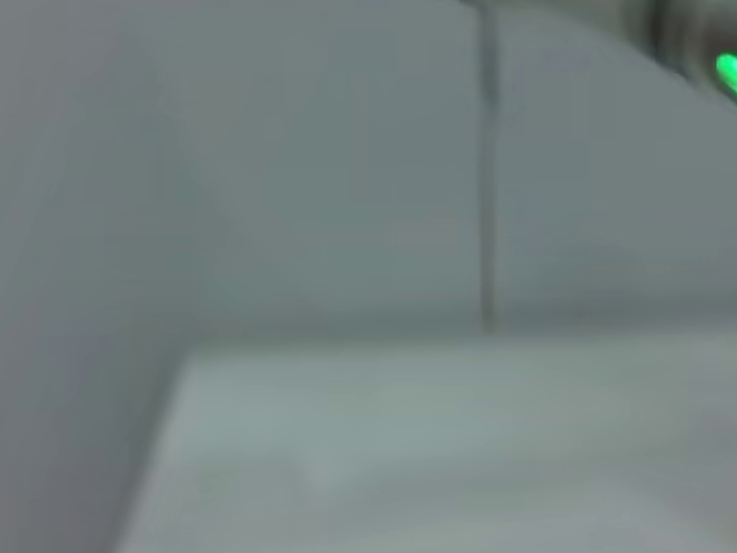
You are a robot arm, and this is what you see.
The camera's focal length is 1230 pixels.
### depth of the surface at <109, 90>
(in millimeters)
about 694 mm

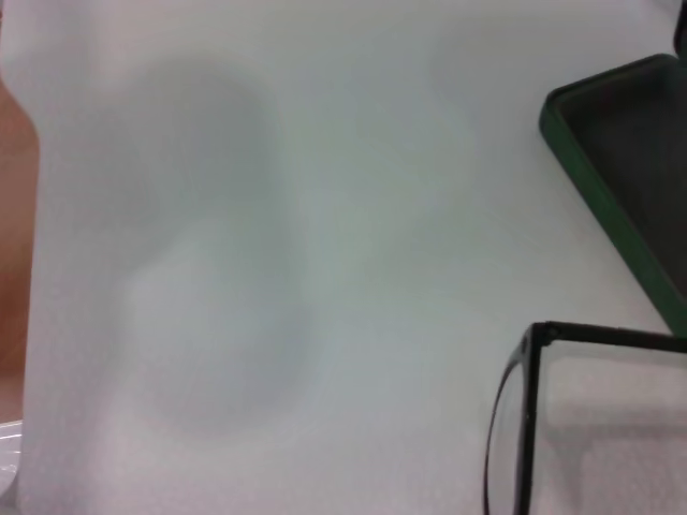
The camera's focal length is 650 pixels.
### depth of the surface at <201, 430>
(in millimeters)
about 240 mm

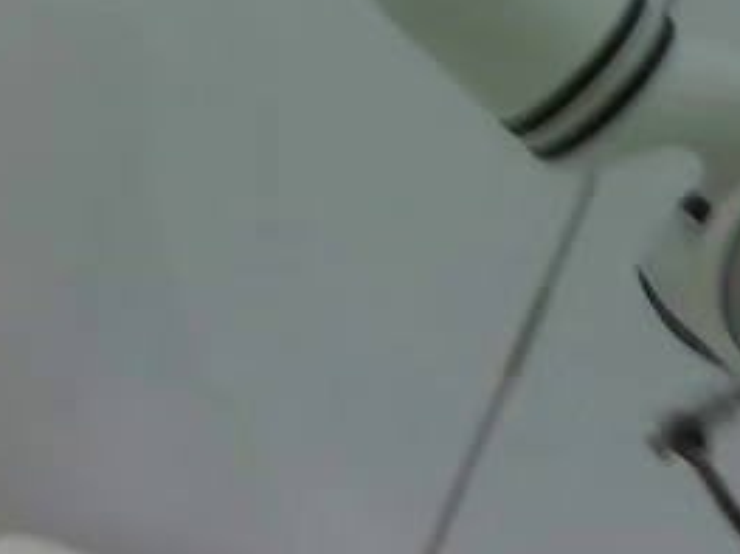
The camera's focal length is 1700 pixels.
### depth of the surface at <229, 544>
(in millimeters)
about 775 mm

